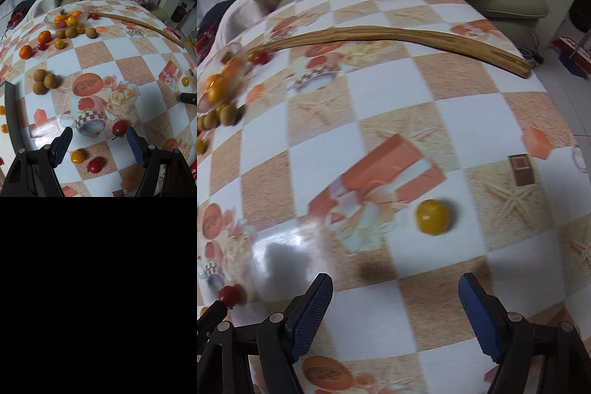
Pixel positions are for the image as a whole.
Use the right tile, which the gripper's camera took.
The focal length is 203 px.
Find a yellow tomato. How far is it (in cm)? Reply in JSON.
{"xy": [432, 217], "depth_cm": 12.3}
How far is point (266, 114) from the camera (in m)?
0.16
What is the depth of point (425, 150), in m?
0.14
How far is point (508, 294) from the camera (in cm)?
13.0
